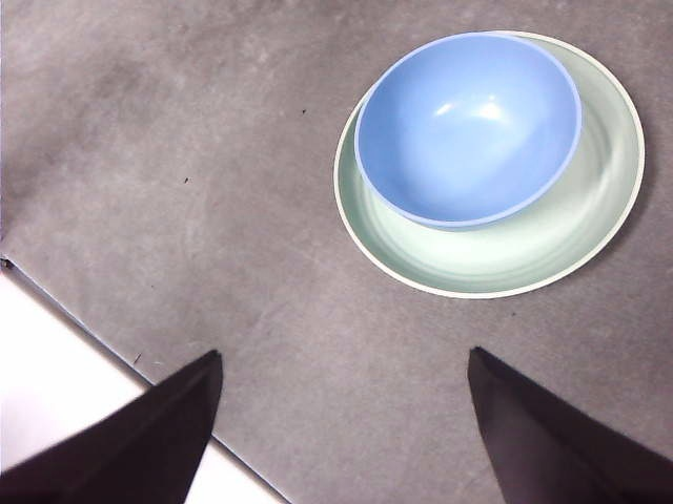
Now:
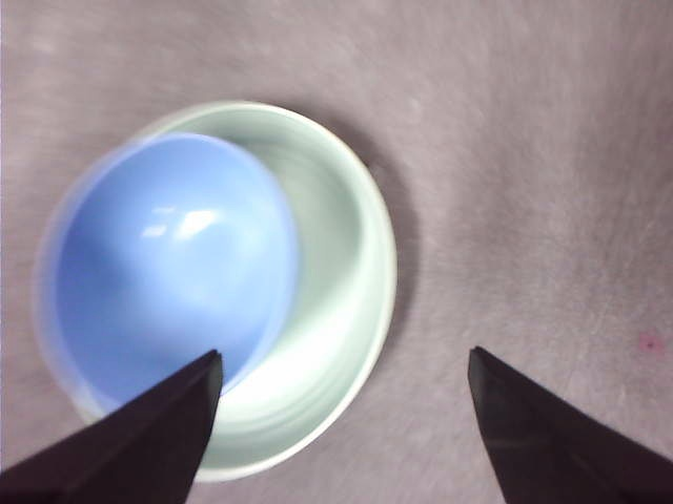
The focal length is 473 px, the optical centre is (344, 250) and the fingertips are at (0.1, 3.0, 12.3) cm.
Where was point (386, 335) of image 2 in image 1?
[603, 248]
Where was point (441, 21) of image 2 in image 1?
out of view
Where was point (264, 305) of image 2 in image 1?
[510, 192]
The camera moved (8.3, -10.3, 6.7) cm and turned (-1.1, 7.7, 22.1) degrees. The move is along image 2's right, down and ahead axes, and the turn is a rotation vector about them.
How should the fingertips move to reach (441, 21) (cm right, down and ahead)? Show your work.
Same point in image 1: out of view, so can't triangulate
Estimated depth: about 27.4 cm
Right of the camera = (x - centre x) * depth / focal length = (441 - 344) * 27.4 / 473 = 5.6 cm
Down from the camera = (y - centre y) * depth / focal length = (21 - 250) * 27.4 / 473 = -13.3 cm
From the fingertips = (right, down, depth) - fingertips = (5.6, -13.3, 27.4) - (0.1, 3.0, 12.3) = (5.5, -16.3, 15.1) cm
Would the fingertips close on that exact spot? no
